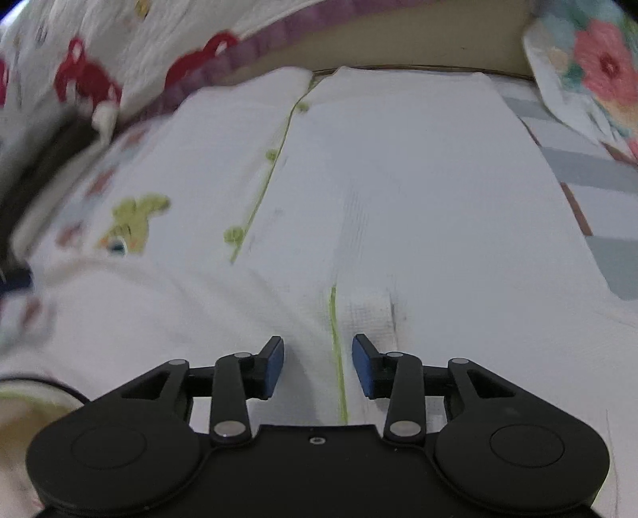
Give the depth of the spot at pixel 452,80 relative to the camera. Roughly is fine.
33 cm
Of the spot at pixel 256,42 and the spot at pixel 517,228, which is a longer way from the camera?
The spot at pixel 256,42
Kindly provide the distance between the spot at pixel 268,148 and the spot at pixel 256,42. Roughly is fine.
27 cm
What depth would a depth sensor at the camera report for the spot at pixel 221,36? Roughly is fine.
37 cm
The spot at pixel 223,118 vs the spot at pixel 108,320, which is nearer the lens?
The spot at pixel 108,320
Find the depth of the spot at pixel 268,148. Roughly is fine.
30 cm
